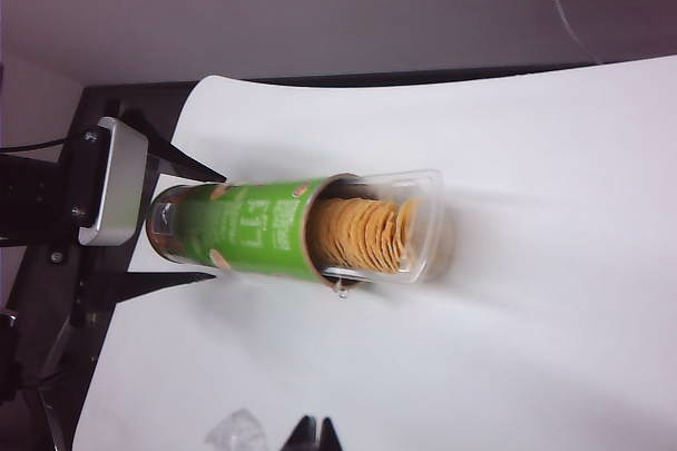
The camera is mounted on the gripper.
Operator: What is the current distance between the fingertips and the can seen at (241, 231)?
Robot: 0.246 meters.
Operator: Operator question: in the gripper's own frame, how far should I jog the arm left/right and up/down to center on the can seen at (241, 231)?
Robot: 0.075 meters left, 0.091 meters down.
